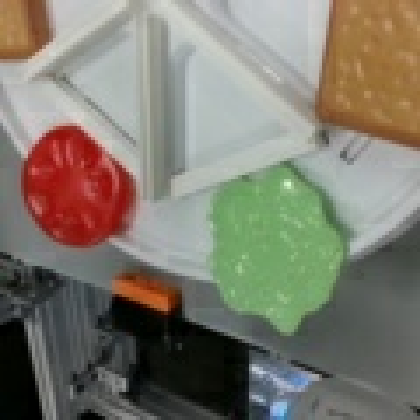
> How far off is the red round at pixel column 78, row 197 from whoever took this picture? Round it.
~28 centimeters
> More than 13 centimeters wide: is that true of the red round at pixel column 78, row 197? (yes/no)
No
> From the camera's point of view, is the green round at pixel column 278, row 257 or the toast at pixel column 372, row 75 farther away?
The green round
